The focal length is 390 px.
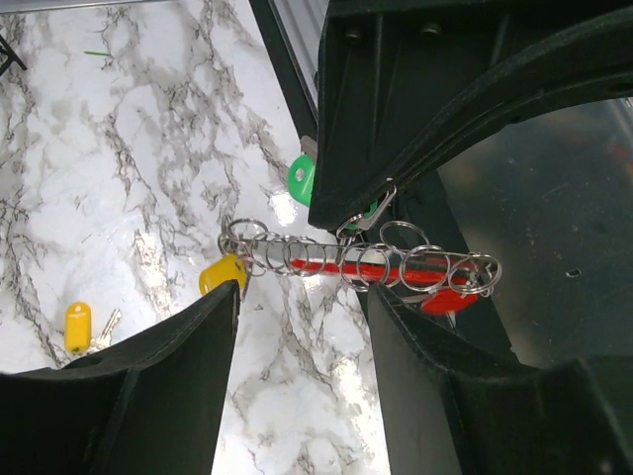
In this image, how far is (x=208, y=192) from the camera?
1.435ft

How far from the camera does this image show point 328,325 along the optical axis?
1.393ft

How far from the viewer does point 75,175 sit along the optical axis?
41.1cm

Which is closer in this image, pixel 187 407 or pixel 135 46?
pixel 187 407

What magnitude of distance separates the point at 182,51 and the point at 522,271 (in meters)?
0.513

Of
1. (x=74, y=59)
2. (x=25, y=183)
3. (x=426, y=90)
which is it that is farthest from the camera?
(x=74, y=59)

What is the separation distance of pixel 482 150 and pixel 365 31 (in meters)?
0.453

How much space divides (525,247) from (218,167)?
0.404 metres

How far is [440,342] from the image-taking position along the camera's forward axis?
88 millimetres

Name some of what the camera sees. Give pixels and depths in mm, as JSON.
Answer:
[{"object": "loose key", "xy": [78, 328], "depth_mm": 367}]

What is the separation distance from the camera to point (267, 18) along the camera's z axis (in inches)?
20.69

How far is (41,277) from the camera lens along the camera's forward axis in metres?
0.377

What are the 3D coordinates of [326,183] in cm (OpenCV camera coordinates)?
(0.3, -2.3, 15.3)

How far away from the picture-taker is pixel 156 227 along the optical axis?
0.415 m

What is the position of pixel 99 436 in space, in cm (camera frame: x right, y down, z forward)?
(-3.3, 2.9, 5.8)

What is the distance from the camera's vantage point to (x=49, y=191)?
401 mm

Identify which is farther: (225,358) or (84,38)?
(84,38)

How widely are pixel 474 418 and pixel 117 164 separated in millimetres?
458
